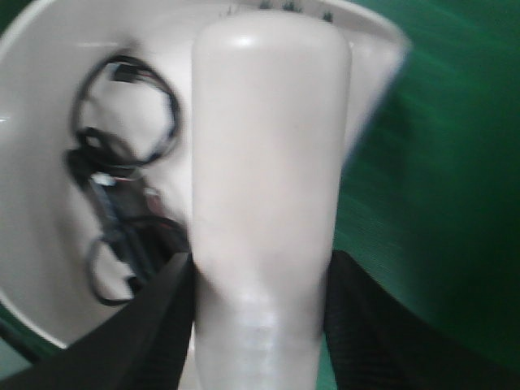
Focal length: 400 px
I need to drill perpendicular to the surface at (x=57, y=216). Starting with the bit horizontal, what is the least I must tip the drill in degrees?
around 10 degrees

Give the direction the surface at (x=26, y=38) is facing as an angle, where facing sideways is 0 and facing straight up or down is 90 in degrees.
around 34 degrees

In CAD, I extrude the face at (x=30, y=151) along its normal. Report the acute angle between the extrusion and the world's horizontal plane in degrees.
around 10 degrees

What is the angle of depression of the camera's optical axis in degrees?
around 71 degrees

